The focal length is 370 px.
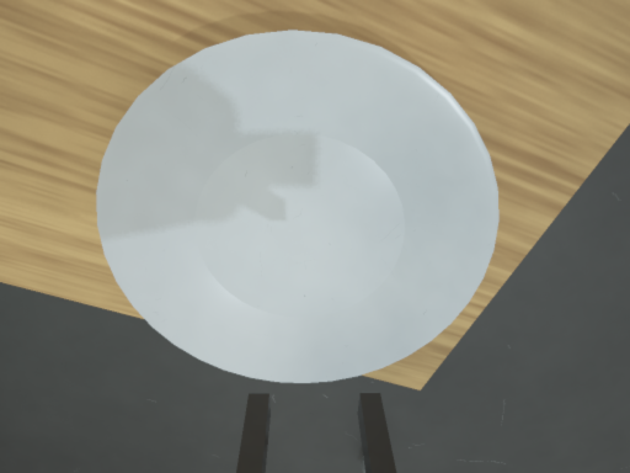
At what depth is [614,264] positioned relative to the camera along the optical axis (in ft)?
0.751

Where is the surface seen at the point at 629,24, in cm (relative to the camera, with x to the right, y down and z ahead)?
(13.7, -9.2, 16.3)

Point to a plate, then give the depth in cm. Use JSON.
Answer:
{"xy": [297, 206], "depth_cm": 20.0}

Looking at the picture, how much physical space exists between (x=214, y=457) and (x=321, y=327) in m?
0.186

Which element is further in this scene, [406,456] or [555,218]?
[406,456]

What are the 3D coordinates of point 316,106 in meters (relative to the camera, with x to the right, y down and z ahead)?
(0.001, -0.059, 0.169)

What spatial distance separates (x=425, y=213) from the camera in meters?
0.198

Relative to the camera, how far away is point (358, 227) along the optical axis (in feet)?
0.678

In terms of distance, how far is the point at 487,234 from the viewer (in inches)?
7.60

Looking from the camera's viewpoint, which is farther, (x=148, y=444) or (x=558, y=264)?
(x=148, y=444)

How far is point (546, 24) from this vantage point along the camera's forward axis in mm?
162

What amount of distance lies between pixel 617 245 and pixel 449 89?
14.6 centimetres

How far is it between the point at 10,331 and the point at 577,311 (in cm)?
38.0

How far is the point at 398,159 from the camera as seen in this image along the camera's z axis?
184 millimetres

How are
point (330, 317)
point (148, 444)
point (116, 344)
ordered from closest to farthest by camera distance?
point (330, 317), point (116, 344), point (148, 444)

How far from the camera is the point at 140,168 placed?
17.7 cm

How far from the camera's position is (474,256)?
201 millimetres

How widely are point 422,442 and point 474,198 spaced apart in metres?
0.238
